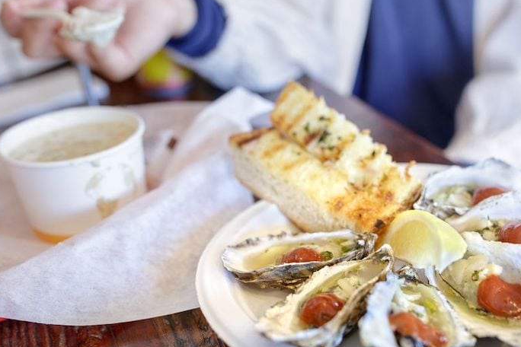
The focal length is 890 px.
[request] Tell me how wide the lemon wedge is. Tell me briefly.
[reply] Probably around 29 mm.
[request] Give me the width of the white paper cup, please. Tell me briefly.
[reply] It's about 88 mm across.
[request] Of the lemon wedge and the white paper cup, which is a longer way from the camera? Tell me briefly.
[reply] Looks like the white paper cup.
